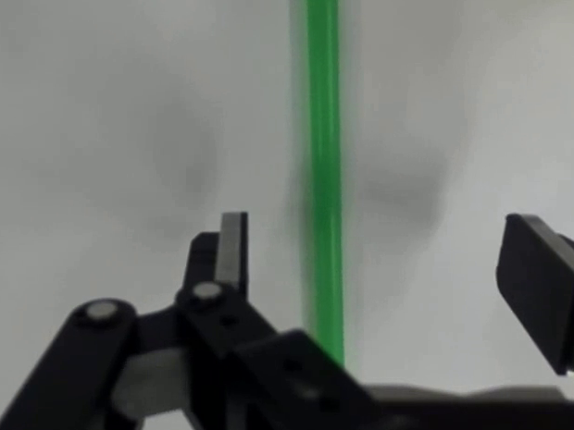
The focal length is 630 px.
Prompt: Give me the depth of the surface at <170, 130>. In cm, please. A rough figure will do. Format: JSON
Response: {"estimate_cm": 17}

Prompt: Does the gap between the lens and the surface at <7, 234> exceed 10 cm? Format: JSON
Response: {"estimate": true}

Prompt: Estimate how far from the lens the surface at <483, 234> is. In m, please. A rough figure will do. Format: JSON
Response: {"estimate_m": 0.19}

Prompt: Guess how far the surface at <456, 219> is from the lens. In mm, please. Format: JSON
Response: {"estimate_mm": 184}

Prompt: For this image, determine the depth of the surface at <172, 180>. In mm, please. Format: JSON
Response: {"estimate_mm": 170}

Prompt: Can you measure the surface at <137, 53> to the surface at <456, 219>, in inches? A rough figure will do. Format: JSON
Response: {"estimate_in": 4}

